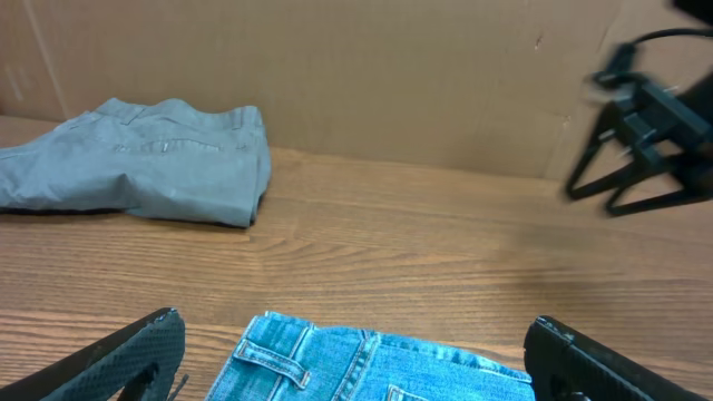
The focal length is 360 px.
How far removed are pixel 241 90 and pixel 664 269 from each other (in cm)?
62.4

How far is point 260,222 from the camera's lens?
419 millimetres

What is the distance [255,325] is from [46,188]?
0.859ft

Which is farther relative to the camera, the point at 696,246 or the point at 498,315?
the point at 696,246

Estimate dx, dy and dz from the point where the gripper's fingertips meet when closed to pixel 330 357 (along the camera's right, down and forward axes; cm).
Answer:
(-2.0, 8.2, 17.4)

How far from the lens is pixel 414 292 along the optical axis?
35.0cm

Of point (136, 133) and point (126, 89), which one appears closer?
point (136, 133)

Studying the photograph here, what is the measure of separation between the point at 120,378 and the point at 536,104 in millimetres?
631

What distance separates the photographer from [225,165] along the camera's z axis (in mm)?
432

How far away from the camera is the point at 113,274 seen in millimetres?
318

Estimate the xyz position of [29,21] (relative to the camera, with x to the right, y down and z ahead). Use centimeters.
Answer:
(-45.6, -25.0, 49.8)

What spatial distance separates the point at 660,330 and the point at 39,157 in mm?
663

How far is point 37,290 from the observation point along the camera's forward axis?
0.293 metres

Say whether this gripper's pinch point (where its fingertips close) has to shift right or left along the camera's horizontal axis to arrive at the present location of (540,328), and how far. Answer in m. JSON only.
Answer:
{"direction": "right", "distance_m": 0.046}

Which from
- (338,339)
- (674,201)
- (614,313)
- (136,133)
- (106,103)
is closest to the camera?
(338,339)

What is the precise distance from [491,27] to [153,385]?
0.568 m

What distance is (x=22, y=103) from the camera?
1.850 ft

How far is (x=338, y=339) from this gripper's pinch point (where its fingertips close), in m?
0.201

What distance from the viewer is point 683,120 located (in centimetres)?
24.6

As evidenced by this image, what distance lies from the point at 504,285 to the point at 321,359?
212 millimetres

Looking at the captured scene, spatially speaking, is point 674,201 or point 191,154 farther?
point 191,154

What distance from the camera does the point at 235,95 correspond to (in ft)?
1.830

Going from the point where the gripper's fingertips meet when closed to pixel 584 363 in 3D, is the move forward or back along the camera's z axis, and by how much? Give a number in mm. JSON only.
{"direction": "back", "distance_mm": 23}

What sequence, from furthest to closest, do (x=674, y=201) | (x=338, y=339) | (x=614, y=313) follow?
(x=614, y=313) > (x=674, y=201) > (x=338, y=339)

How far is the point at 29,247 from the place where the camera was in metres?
0.333

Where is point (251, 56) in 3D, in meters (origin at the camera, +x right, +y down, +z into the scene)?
(-0.156, -0.212, 0.526)

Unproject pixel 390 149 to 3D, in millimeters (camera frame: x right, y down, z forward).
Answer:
(54, -87, 610)
